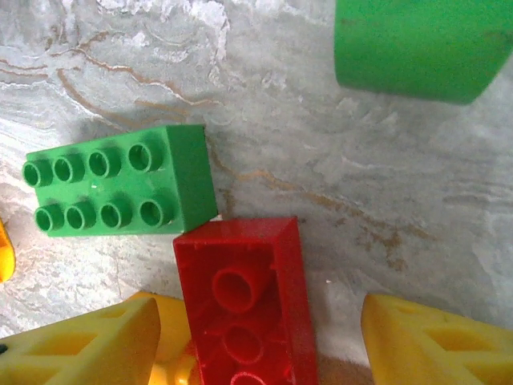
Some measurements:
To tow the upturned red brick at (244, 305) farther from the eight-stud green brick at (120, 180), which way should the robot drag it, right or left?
right
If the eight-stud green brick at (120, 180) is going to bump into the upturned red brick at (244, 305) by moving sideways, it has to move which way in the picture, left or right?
right
